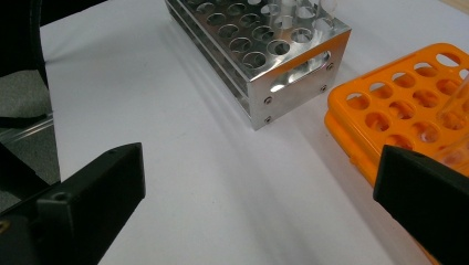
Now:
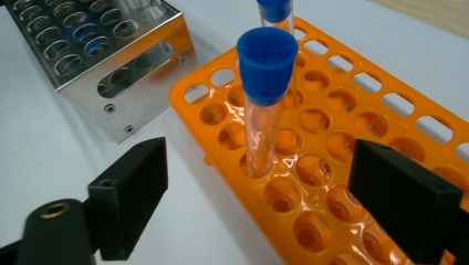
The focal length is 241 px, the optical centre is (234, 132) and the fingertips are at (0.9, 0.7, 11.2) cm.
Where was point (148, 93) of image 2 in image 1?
[295, 91]
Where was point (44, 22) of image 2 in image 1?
[222, 19]
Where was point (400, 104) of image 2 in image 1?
out of view
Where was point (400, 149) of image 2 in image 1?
out of view
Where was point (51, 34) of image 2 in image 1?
[231, 30]
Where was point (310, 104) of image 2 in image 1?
out of view
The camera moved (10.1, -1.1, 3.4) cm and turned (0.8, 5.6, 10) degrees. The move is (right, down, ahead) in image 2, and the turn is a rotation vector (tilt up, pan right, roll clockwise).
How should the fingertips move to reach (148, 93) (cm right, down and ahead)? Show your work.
Match in image 1: (295, 91)
Lens distortion: small
Corrected for the turn = (295, 91) rotated by (-0.8, -5.6, -10) degrees = (263, 87)
Disparity in x = 263 - 148 = 115 px
Pixels from centre = 263 - 234 = 29 px
Depth = (focal length · move right - pixels from centre · move ahead) / disparity = (241 · 10.1 - 29 · 3.4) / 115 = (2434.1 - 98.6) / 115 = 2335.5 / 115 = 20.3 cm
Right of the camera = (x - centre x) · depth / focal length = (148 - 234) · 20.3 / 241 = -7.2 cm
Down from the camera = (y - centre y) · depth / focal length = (93 - 132) · 20.3 / 241 = -3.3 cm
Offset = (right, down, depth) - fingertips = (-7.2, -3.3, 20.3) - (0.9, 0.7, 11.2) = (-8.1, -4.0, 9.1) cm
Between the fingers? no
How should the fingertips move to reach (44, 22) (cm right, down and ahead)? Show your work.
Match in image 1: (222, 19)
Lens distortion: small
Corrected for the turn = (222, 19) rotated by (-0.8, -5.6, -10) degrees = (179, 27)
Disparity in x = 179 - 44 = 135 px
Pixels from centre = 179 - 234 = -55 px
Depth = (focal length · move right - pixels from centre · move ahead) / disparity = (241 · 10.1 - (-55) · 3.4) / 135 = (2434.1 - (-187)) / 135 = 2621.1 / 135 = 19.4 cm
Right of the camera = (x - centre x) · depth / focal length = (44 - 234) · 19.4 / 241 = -15.3 cm
Down from the camera = (y - centre y) · depth / focal length = (22 - 132) · 19.4 / 241 = -8.9 cm
Offset = (right, down, depth) - fingertips = (-15.3, -8.9, 19.4) - (0.9, 0.7, 11.2) = (-16.2, -9.6, 8.2) cm
Between the fingers? no
